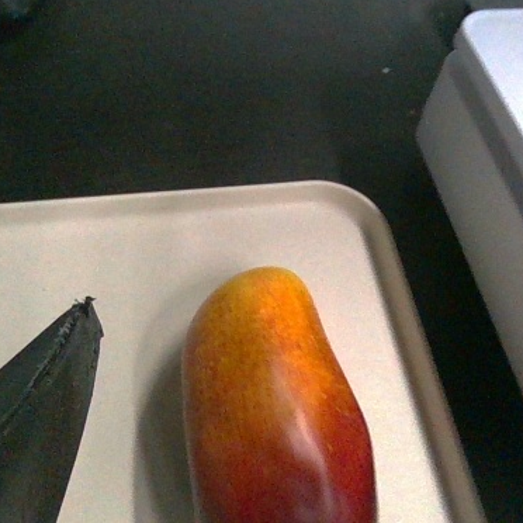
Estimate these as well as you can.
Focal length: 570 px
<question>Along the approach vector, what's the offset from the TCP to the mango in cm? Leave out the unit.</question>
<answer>4.2</answer>
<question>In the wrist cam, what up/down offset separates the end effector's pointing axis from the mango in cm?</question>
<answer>down 7.1</answer>
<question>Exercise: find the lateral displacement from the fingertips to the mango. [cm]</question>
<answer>left 0.8</answer>
